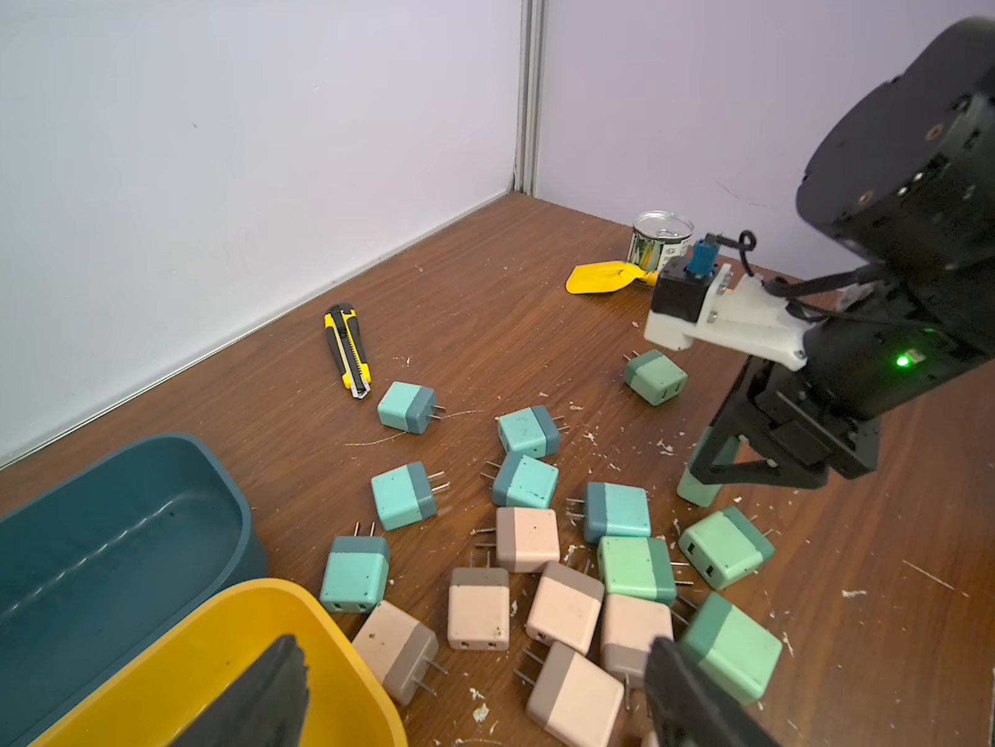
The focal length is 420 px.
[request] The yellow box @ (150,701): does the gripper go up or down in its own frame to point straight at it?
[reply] down
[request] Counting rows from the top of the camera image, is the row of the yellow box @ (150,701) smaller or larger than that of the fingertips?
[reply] larger
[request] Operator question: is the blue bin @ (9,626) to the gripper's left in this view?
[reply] yes
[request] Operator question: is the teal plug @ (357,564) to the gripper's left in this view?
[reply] yes
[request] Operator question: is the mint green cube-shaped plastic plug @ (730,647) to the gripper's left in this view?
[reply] no
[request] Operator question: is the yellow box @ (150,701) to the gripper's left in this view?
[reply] yes
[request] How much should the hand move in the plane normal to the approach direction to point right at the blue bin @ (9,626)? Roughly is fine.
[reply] 13 inches to the left, 7 inches down
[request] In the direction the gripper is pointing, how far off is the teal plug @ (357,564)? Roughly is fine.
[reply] 6 inches
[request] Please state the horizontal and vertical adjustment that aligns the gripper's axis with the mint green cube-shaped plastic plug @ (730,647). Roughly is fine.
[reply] 6 inches to the right, 6 inches down
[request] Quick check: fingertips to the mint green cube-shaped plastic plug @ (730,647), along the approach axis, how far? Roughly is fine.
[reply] 4 inches
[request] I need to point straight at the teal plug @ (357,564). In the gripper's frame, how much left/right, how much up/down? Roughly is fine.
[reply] 3 inches to the left, 6 inches down
